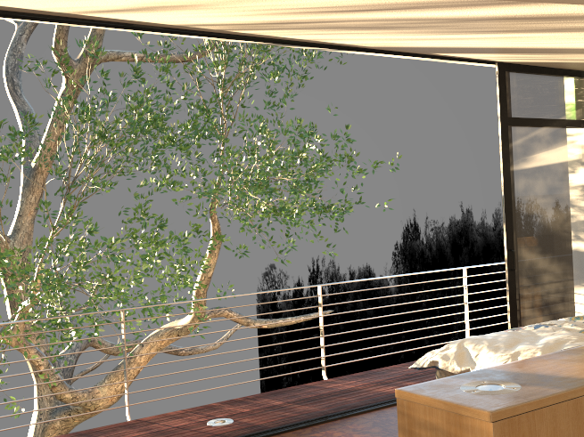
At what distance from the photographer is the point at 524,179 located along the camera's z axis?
20.5ft

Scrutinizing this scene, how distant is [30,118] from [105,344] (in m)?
7.07

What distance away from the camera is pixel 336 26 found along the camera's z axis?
4008mm

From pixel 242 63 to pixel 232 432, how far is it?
5.61 metres

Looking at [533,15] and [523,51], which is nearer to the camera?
[533,15]

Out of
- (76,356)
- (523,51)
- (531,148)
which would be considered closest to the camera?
(523,51)

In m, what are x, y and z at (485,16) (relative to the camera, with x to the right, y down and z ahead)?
(0.82, -0.85, 3.26)

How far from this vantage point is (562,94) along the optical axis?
21.3 feet

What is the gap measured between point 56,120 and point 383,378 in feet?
28.3

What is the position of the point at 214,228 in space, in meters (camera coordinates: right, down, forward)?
(-1.08, 0.14, 11.12)

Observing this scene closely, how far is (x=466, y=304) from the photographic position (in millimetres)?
7321

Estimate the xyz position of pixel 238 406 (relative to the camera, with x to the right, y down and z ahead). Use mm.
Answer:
(-380, 1346, 5698)

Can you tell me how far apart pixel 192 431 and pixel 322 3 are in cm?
310

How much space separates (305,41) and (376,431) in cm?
251

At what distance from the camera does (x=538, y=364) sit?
2026 millimetres

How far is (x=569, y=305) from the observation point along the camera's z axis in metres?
6.51

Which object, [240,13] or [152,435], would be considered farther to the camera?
[152,435]

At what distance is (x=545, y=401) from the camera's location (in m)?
1.69

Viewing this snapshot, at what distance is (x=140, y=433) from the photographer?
5.15m

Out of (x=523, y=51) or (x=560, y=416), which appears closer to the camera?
(x=560, y=416)

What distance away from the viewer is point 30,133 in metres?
8.81

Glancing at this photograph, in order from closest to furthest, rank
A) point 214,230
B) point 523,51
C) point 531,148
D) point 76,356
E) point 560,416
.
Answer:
point 560,416, point 523,51, point 531,148, point 214,230, point 76,356

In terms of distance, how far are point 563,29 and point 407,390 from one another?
2.40m
